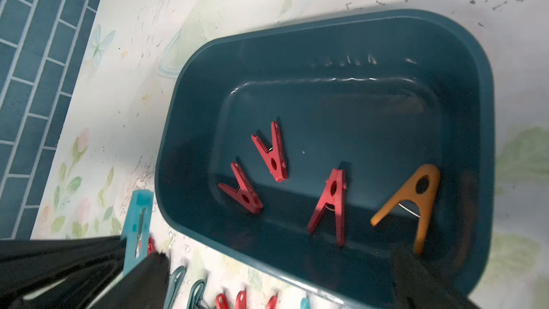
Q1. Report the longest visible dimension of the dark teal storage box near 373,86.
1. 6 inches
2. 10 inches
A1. 2

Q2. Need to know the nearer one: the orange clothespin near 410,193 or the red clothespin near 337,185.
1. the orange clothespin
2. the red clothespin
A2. 1

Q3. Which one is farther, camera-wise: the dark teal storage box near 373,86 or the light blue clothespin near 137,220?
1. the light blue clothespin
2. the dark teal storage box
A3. 2

